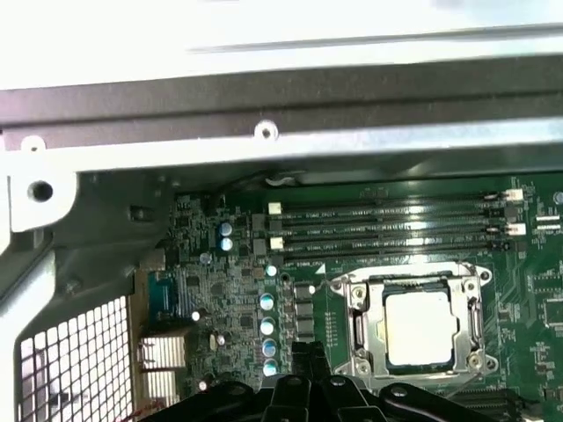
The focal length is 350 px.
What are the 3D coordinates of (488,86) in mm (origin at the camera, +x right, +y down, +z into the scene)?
(44, -27, 72)

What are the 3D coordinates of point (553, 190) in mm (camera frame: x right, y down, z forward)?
(175, -16, 220)

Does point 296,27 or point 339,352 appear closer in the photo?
point 339,352

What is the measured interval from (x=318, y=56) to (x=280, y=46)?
0.095ft

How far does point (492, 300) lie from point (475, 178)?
78mm

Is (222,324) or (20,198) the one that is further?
(222,324)

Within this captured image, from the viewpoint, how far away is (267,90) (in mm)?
73

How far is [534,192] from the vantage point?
22.0 centimetres

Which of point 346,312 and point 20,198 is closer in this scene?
point 20,198

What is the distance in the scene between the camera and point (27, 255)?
8.1cm

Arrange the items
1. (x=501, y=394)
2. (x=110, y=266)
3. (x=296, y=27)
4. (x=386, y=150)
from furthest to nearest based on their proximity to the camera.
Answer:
(x=296, y=27) > (x=501, y=394) > (x=110, y=266) > (x=386, y=150)

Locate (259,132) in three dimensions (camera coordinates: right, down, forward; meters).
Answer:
(-0.004, -0.017, 0.073)

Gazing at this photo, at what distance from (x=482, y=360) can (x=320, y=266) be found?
11.5cm

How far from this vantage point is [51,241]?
0.086 metres

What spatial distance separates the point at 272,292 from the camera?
0.720 feet

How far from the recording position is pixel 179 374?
200 millimetres

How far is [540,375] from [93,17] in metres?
0.391

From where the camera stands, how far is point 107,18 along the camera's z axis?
25.3 cm

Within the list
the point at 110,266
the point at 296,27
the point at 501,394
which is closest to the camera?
the point at 110,266

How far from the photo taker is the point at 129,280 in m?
0.188

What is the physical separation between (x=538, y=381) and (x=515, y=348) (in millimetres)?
24

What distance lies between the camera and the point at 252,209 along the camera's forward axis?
0.727ft
